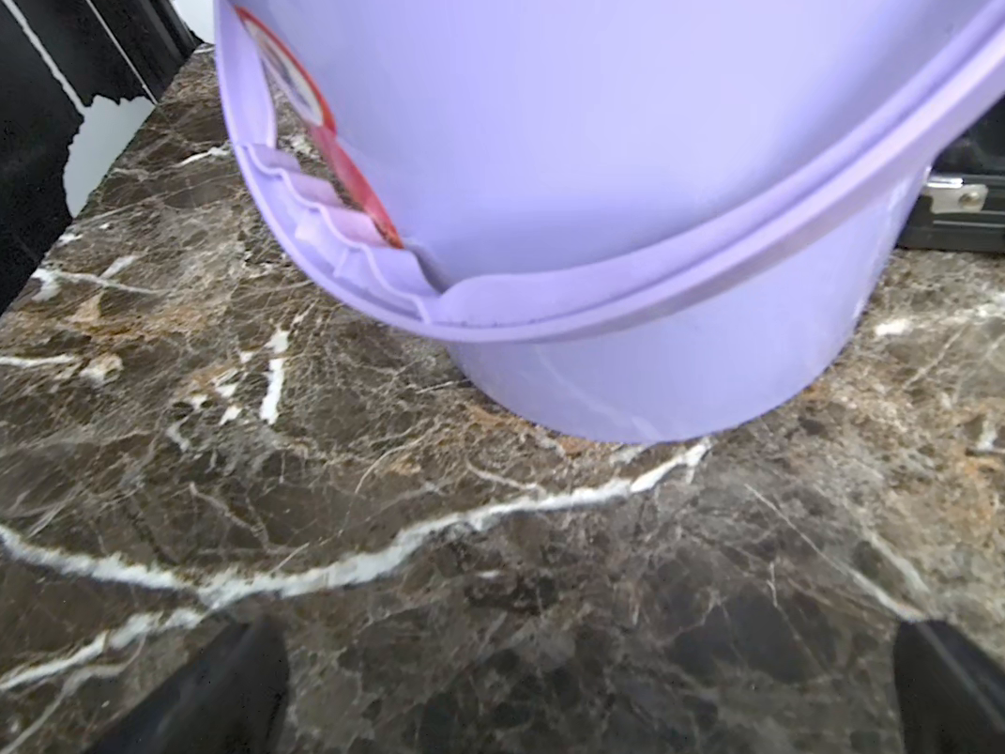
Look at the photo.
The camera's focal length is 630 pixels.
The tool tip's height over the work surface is 7 cm.
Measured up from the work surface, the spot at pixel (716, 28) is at 13 cm.
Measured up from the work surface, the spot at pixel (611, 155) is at 11 cm.
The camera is 17 cm above the work surface.
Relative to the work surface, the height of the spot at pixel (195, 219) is 0 cm.
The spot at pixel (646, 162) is 11 cm above the work surface.
